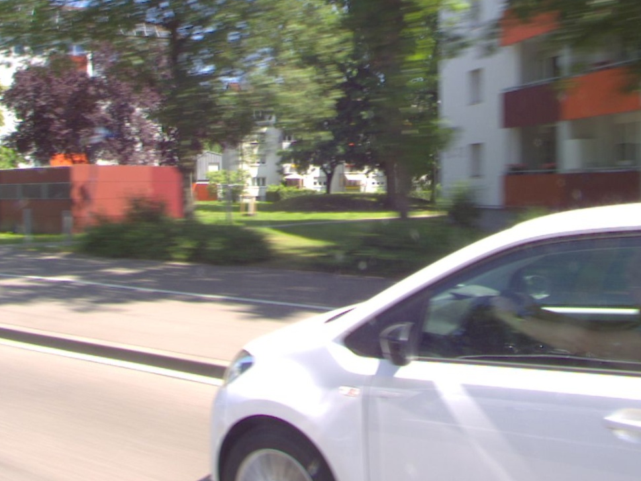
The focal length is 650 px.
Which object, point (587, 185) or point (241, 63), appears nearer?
point (241, 63)

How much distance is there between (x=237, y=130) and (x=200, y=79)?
99.1 inches

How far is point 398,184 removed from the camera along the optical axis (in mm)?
11453

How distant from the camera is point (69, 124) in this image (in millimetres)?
36033

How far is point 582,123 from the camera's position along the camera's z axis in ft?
62.7

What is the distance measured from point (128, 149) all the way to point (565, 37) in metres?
29.0

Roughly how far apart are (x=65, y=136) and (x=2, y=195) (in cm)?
1233

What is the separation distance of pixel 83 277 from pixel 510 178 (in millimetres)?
15094

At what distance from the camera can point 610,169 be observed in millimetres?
18607

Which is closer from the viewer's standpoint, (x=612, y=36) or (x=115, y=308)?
(x=115, y=308)

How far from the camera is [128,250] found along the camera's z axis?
44.8 ft

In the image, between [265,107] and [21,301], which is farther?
[265,107]

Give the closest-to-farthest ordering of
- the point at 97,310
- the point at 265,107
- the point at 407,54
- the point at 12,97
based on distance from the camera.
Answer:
the point at 97,310 < the point at 407,54 < the point at 265,107 < the point at 12,97

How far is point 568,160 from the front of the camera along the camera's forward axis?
62.4ft

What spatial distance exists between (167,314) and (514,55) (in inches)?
691

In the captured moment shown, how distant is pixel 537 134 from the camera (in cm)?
2185

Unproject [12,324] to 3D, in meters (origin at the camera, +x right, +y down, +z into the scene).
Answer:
(-3.42, 0.89, 7.28)

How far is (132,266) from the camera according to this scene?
39.1ft

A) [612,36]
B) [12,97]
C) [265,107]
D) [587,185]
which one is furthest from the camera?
[12,97]

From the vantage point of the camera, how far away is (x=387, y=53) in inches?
447

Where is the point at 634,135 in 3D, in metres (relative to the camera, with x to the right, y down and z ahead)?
(8.87, -2.86, 18.22)

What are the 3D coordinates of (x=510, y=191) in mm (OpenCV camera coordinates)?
(6314, -1570, 21578)

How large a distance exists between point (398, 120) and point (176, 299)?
4621 millimetres
